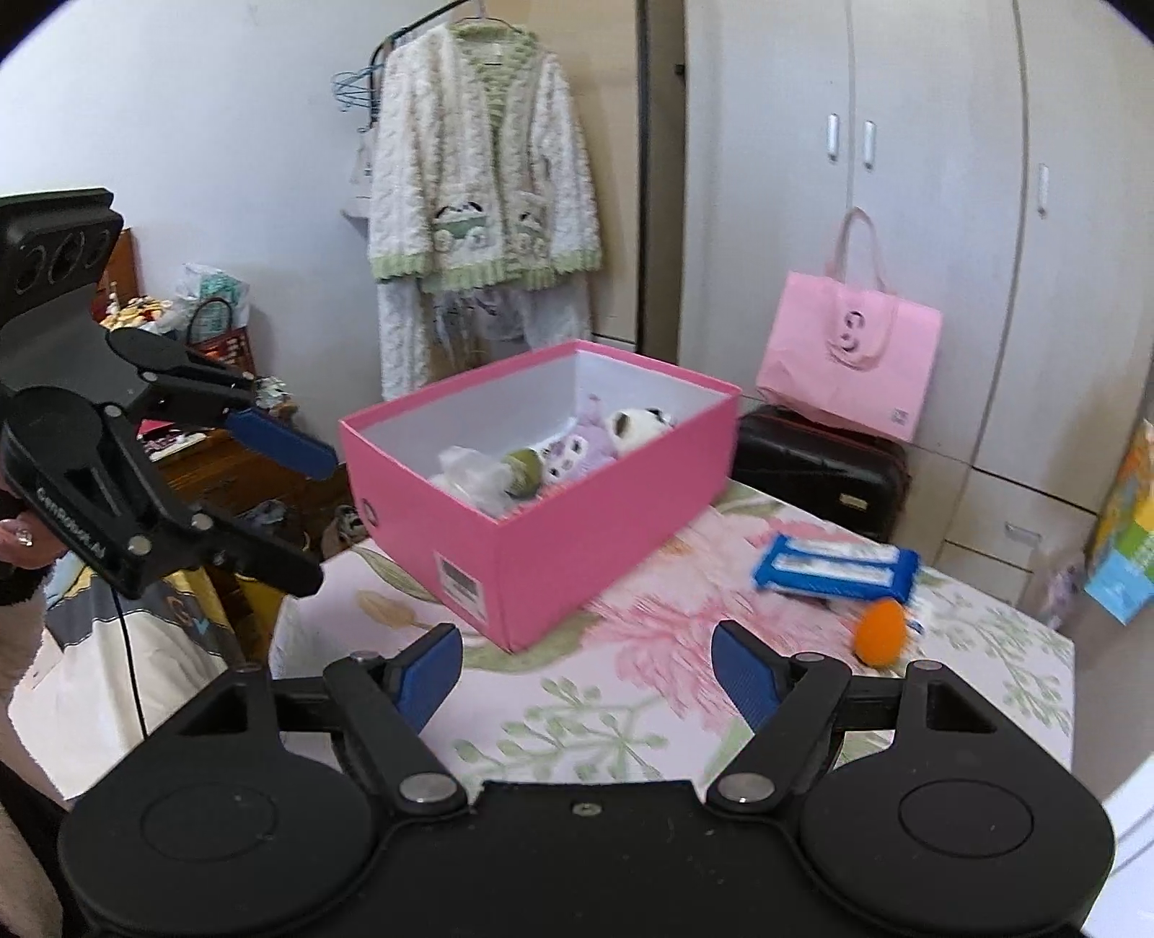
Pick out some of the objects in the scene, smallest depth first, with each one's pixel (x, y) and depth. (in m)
- pink box: [515, 578], 0.315 m
- orange toy: [880, 638], 0.318 m
- blue snack package: [865, 571], 0.359 m
- clear plastic bag: [476, 479], 0.442 m
- purple plush toy: [589, 446], 0.464 m
- green plush toy: [526, 464], 0.477 m
- panda plush toy: [630, 429], 0.479 m
- black suitcase: [859, 483], 0.855 m
- pink tote bag: [837, 355], 0.875 m
- white fluffy cardigan: [482, 177], 0.963 m
- clear plastic bag: [197, 283], 1.031 m

